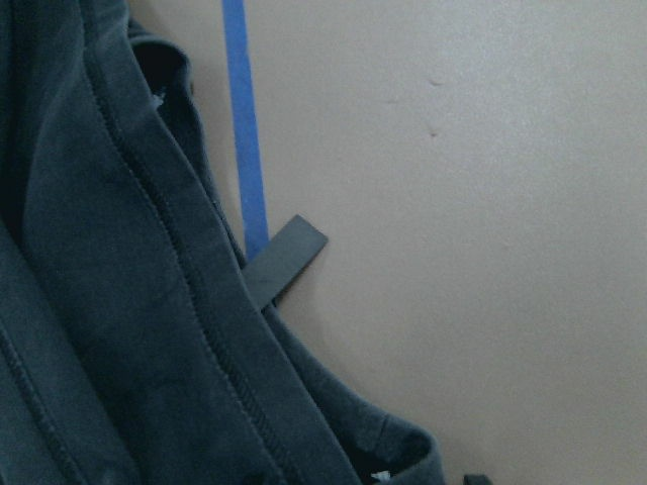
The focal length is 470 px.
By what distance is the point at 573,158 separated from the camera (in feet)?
0.557

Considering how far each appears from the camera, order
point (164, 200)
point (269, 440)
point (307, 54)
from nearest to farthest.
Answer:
point (269, 440), point (164, 200), point (307, 54)

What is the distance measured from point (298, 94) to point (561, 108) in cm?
10.2

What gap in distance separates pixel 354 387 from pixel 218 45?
0.154 m

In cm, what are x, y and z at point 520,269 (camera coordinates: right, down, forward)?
(6.9, 1.0, 16.5)

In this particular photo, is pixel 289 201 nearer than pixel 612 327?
No

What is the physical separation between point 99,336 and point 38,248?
0.045 metres

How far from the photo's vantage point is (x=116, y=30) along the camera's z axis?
0.188 meters

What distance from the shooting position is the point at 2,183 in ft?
0.650

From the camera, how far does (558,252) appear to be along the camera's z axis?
0.164 metres

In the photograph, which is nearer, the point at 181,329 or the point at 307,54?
the point at 181,329

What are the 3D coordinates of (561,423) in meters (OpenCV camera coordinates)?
(0.077, 0.060, 0.152)

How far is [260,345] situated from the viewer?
0.162 m

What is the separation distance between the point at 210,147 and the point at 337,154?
54mm

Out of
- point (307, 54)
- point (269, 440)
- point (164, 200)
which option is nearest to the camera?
point (269, 440)

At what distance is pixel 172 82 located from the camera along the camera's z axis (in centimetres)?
19.8

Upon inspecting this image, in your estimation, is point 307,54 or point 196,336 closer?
point 196,336

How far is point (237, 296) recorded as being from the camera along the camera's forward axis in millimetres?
167

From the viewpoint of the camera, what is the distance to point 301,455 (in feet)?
0.490

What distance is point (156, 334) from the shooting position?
0.544ft

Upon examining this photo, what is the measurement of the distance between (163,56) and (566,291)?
18.2cm

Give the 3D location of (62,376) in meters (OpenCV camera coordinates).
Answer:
(-0.090, 0.047, 0.160)

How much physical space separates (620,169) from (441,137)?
6.4 cm
